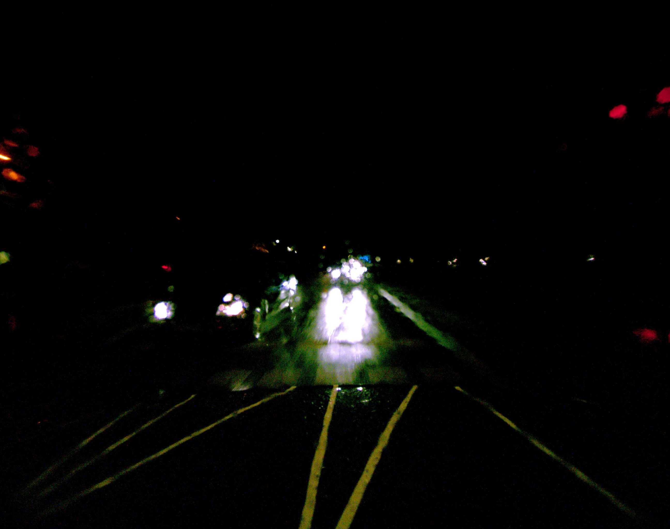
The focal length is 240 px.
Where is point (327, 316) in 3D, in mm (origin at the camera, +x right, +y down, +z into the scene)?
(-263, 1508, 7221)

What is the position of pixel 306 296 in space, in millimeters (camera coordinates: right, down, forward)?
(-1502, 1471, 11803)

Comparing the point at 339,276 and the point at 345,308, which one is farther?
the point at 339,276

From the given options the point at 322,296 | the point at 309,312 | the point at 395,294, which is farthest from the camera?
the point at 322,296

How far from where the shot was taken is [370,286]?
13.9 m

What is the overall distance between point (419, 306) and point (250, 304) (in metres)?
5.12

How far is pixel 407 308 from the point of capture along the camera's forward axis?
279 inches

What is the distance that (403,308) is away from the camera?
24.0ft

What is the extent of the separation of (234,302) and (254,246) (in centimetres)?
3351

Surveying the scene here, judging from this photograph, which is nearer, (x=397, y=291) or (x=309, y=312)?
(x=309, y=312)

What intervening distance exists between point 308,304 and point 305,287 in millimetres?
6417

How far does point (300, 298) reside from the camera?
1093cm

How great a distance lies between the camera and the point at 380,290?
12187mm

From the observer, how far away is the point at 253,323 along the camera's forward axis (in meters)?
4.57

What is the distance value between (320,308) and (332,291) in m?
4.91

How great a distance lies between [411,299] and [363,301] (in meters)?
1.80

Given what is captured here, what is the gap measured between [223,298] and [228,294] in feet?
0.32

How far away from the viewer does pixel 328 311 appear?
800cm

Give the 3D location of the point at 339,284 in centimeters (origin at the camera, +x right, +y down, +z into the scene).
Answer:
(19, 114, 1532)

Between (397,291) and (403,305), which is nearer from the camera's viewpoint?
(403,305)

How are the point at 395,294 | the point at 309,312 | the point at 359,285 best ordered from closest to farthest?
the point at 309,312
the point at 395,294
the point at 359,285

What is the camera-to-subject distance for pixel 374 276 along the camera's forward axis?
18.8m

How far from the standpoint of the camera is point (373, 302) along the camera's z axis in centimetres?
880
